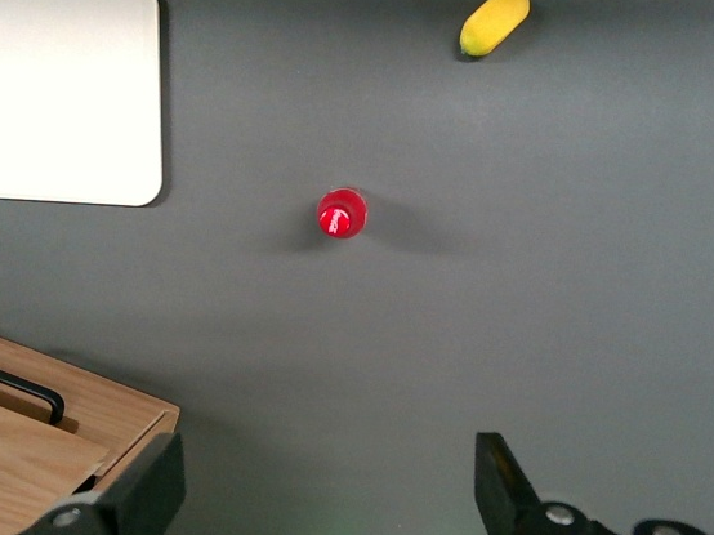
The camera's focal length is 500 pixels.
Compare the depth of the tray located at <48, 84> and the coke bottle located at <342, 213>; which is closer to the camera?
coke bottle
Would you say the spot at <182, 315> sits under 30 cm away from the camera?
no
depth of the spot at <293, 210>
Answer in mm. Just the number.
622
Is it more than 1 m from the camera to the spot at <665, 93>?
no
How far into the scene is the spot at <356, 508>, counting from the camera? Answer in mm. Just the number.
699
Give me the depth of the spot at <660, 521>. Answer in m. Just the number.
0.090
